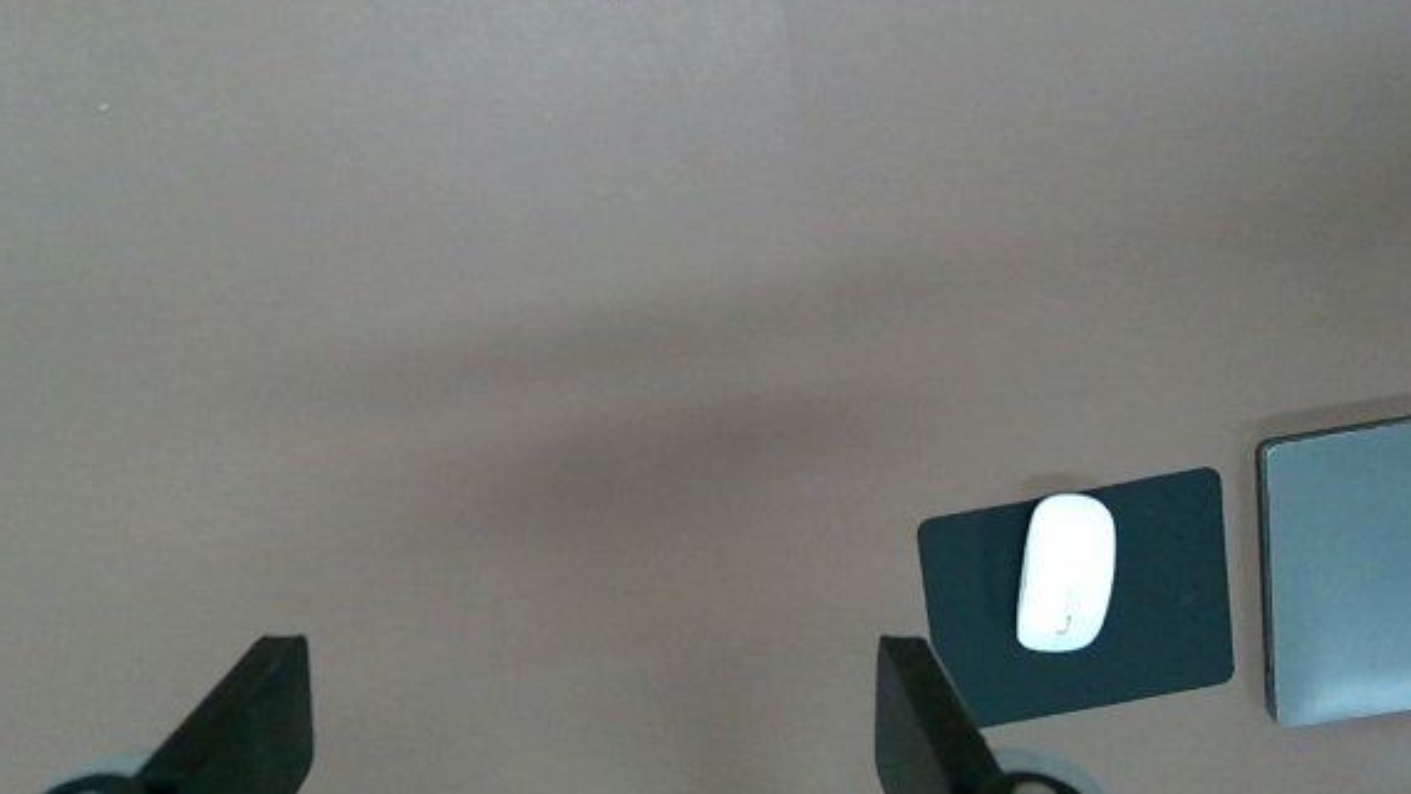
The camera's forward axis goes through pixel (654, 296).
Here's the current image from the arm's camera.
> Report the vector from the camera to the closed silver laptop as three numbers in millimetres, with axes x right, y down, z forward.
[479, 183, 649]
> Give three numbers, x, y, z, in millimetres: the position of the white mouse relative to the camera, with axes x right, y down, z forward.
[275, 184, 632]
